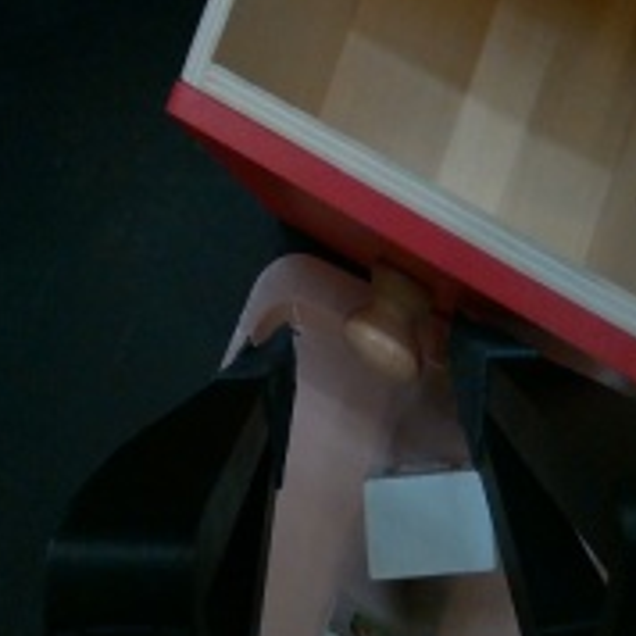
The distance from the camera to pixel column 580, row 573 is 10.6 cm.
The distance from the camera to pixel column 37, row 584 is 22.5 cm.
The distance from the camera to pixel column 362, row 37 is 21.6 cm.
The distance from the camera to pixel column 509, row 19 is 20.6 cm.
